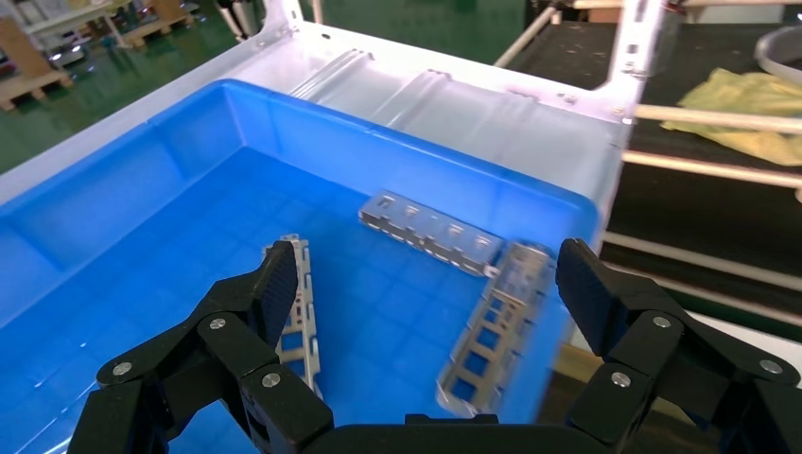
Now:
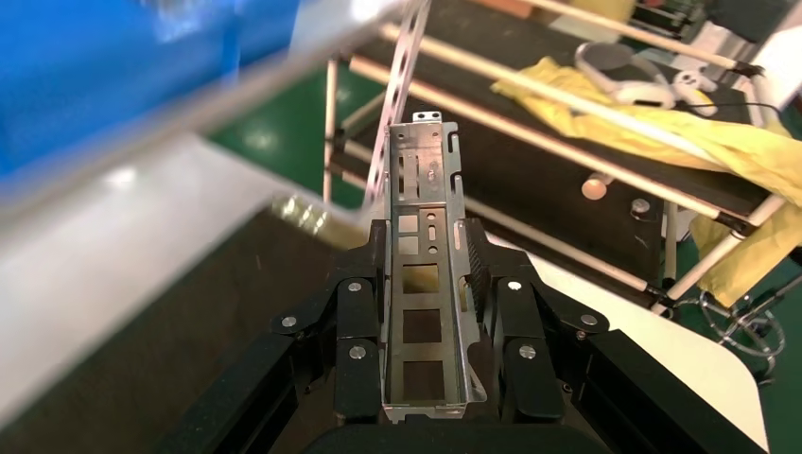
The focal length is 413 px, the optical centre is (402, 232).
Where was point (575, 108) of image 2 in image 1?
[786, 130]
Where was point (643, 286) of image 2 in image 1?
out of view
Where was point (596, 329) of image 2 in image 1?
on the gripper
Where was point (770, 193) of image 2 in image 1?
out of view
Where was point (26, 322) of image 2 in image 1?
out of view
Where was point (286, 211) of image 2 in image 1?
hidden
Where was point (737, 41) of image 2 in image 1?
out of view
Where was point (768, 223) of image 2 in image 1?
out of view
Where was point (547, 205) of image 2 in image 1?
[750, 228]
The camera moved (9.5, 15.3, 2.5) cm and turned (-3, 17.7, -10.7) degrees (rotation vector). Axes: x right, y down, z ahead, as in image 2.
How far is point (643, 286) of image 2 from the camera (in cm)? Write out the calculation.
In image 1: out of view, so can't triangulate
Depth ≈ 109.2 cm
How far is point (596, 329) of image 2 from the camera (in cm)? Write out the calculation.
In image 1: it moves with the camera, so can't triangulate
Depth ≈ 10.4 cm
